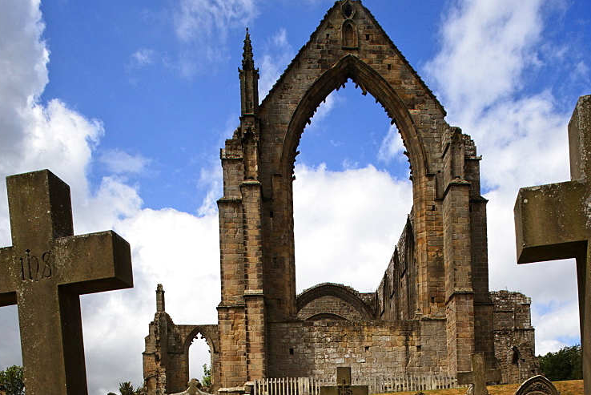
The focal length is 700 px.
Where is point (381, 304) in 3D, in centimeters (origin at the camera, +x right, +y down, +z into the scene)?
(562, 701, 4561)

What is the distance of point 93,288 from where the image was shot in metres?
4.74

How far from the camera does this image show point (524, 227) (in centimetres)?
393

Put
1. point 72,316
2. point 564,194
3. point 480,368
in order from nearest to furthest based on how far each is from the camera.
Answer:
point 564,194
point 72,316
point 480,368

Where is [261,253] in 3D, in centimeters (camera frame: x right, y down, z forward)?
(-121, 200, 2509)

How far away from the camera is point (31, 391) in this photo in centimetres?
464

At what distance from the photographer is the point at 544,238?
3.90 m

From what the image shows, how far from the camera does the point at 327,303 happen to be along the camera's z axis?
162 feet

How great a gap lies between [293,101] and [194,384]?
17067mm

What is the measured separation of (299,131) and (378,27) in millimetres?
5283

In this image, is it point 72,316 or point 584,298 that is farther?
point 72,316

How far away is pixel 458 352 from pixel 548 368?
140ft

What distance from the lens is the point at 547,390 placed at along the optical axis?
11.0 m

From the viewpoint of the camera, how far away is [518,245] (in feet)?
13.3

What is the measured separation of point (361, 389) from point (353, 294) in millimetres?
38247

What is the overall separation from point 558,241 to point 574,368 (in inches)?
2453

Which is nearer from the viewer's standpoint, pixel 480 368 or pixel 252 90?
pixel 480 368

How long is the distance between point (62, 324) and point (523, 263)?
295cm

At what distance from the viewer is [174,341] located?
134ft

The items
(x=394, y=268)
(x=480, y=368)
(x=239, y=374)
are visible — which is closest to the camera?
(x=480, y=368)

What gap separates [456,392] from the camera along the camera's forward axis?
21877 millimetres

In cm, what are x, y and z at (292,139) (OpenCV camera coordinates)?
(-10, -224, 2709)

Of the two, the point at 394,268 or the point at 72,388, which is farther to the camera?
the point at 394,268
